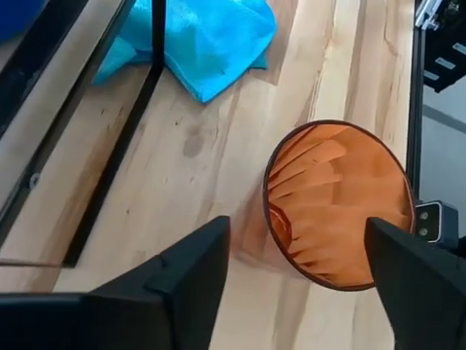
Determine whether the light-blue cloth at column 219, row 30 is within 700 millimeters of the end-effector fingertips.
yes

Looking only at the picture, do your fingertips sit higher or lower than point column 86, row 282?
higher

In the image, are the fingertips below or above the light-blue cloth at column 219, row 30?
below

